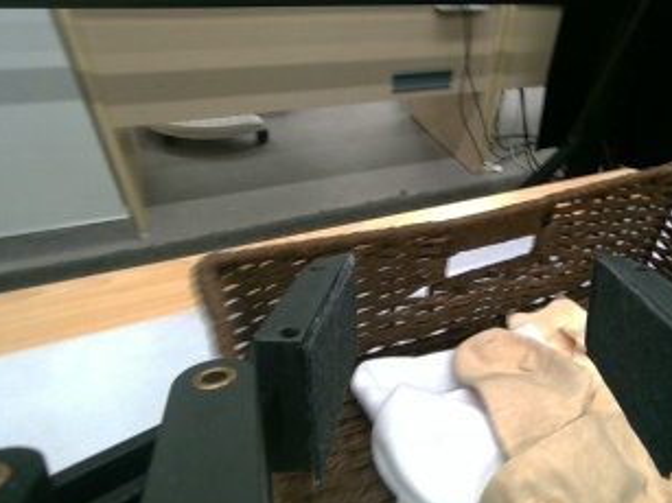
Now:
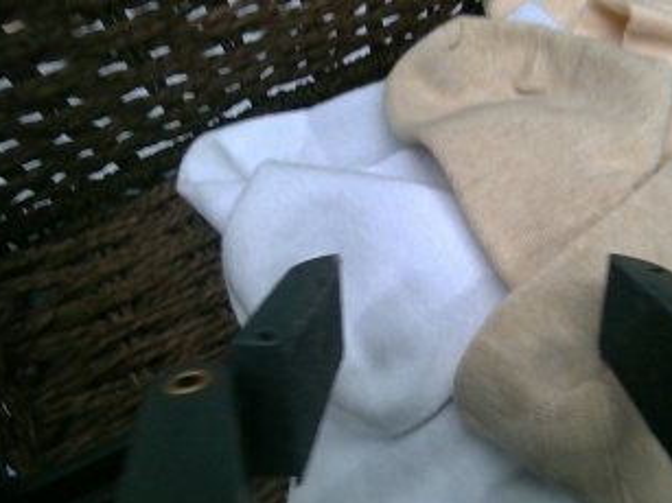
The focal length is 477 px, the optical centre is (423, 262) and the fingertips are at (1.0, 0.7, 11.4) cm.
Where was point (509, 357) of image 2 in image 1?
[507, 485]
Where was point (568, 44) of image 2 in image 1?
[545, 350]
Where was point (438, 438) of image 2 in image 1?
out of view
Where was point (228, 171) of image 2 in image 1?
[374, 383]
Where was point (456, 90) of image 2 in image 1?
[489, 362]
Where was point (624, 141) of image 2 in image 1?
[565, 403]
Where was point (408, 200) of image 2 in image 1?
[465, 413]
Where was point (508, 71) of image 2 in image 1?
[516, 357]
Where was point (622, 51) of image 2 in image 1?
[570, 360]
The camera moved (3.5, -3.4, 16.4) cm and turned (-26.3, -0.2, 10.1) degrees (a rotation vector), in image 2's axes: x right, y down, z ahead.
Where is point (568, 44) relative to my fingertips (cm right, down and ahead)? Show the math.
In image 1: (545, 350)
Lens distortion: small
With the camera's turn undone = (545, 350) rotated by (26.3, 0.2, -10.1) degrees = (545, 103)
Parallax in y = 103 − 44 = 59 px
Pixels from centre = 103 − 262 = -159 px
Depth = (focal length × move down − pixels from centre × move ahead) / parallax = (477 × (-3.4) − (-159) × 16.4) / 59 = (-1621.8 − (-2607.6)) / 59 = 985.8 / 59 = 16.7 cm
Right of the camera = (x − centre x) × depth / focal length = (568 − 423) × 16.7 / 477 = 5.1 cm
Down from the camera = (y − centre y) × depth / focal length = (44 − 262) × 16.7 / 477 = -7.6 cm
Offset = (right, down, depth) − fingertips = (5.1, -7.6, 16.7) − (1.0, 0.7, 11.4) = (4.1, -8.3, 5.3) cm
Is that point where the fingertips would close? no
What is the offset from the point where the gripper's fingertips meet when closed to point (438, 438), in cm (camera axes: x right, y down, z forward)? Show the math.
In image 1: out of view, so can't triangulate
Estimated depth ≈ 11.9 cm
Right of the camera = (x − centre x) × depth / focal length = (438 − 423) × 11.9 / 477 = 0.4 cm
Down from the camera = (y − centre y) × depth / focal length = (438 − 262) × 11.9 / 477 = 4.4 cm
Offset = (right, down, depth) − fingertips = (0.4, 4.4, 11.9) − (1.0, 0.7, 11.4) = (-0.6, 3.7, 0.5) cm
Is that point where the fingertips would close? no
